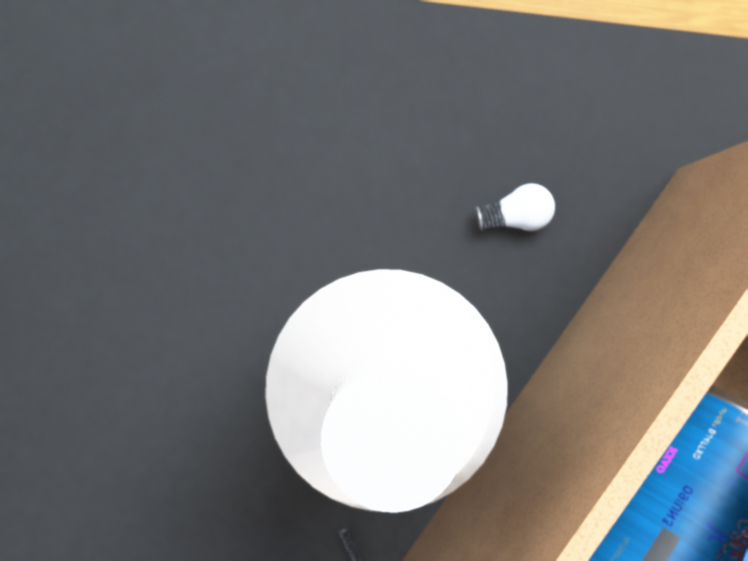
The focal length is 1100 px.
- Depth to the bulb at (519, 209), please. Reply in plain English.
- From where the picture was taken, the bulb at (519, 209) is about 51.5 cm away.
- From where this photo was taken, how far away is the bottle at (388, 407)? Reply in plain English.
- The depth of the bottle at (388, 407) is 23.3 cm.
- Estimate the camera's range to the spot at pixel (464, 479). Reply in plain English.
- In camera coordinates, the spot at pixel (464, 479) has a depth of 34.4 cm.
